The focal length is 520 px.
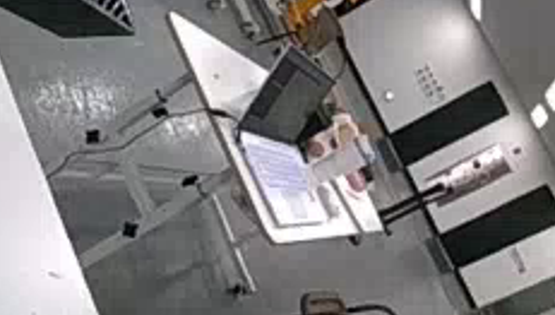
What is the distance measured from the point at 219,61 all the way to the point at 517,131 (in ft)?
26.697

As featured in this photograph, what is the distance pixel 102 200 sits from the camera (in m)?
1.874

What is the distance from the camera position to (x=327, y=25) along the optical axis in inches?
187.17

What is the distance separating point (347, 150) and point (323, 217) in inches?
10.39

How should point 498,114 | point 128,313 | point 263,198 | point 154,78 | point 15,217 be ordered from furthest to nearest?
point 498,114, point 154,78, point 128,313, point 263,198, point 15,217

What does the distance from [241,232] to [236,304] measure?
0.448m

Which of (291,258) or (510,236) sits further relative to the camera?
(510,236)

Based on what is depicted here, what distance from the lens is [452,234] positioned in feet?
29.588

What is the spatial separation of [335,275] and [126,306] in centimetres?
224.9

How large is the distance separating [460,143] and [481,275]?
2500 mm

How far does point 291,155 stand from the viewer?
1489mm

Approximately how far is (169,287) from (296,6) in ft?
17.708

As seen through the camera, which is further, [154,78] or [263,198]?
[154,78]

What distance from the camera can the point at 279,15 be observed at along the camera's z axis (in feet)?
20.096

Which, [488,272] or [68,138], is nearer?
[68,138]

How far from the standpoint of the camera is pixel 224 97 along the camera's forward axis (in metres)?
1.268

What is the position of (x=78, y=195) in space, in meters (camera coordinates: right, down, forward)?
(-0.654, 0.129, 1.787)

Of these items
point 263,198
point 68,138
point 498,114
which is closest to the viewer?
point 263,198

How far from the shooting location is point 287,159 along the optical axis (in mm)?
1403

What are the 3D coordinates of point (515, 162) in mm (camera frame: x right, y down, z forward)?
(4029, 77, 8491)

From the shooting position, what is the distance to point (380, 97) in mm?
8754

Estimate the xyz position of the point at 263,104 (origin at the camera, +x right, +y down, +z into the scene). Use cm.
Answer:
(-3.0, -12.2, 122.3)

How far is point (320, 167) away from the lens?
5.346ft
